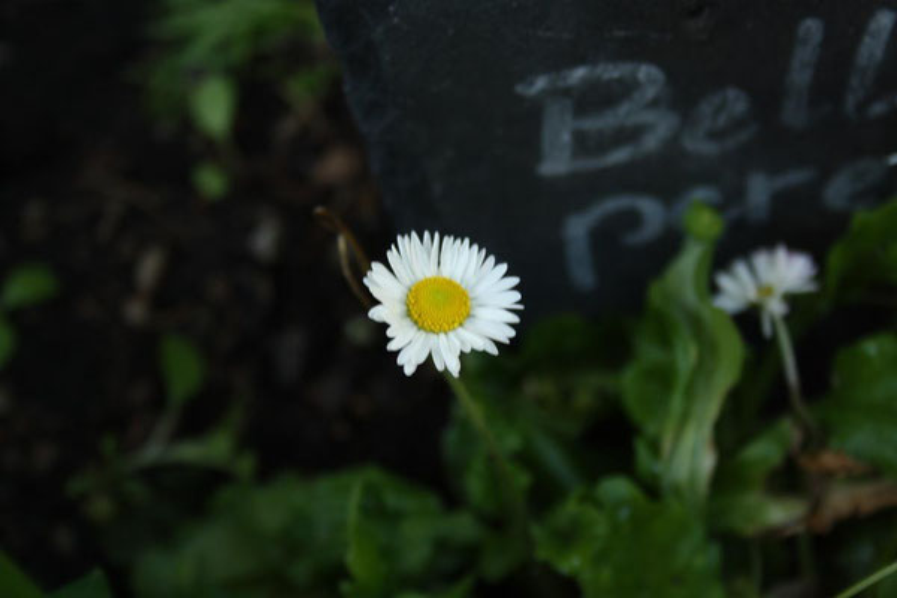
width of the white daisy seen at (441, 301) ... 2.2 cm
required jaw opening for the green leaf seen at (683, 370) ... 1.9 cm
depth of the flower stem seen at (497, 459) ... 21.0 cm
